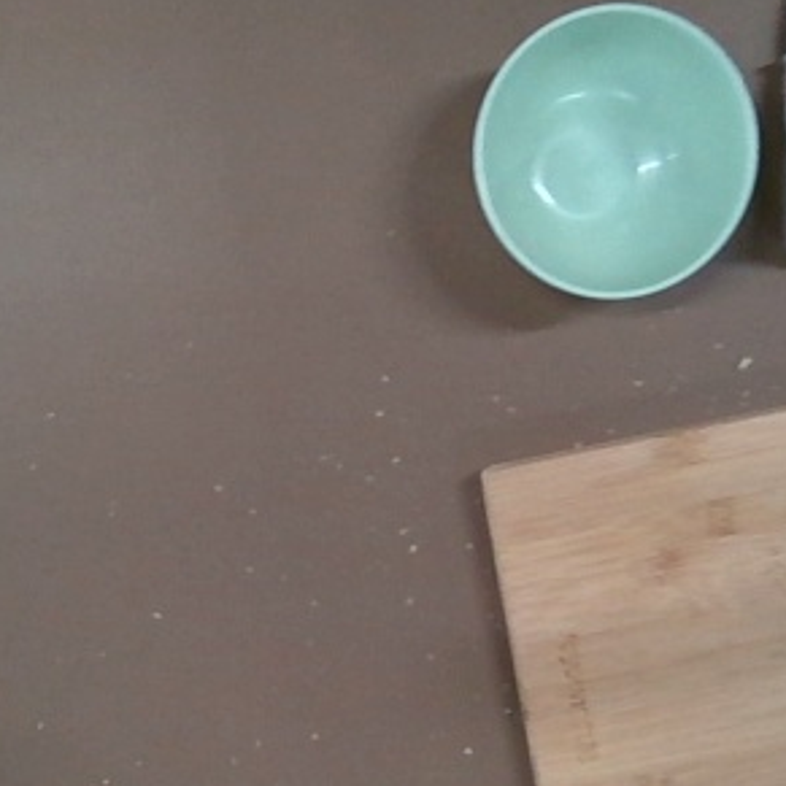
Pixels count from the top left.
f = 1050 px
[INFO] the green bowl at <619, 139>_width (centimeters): 11.9
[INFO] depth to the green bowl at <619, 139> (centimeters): 47.1
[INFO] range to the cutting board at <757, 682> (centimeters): 52.1
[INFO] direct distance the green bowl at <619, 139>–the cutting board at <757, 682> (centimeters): 27.1
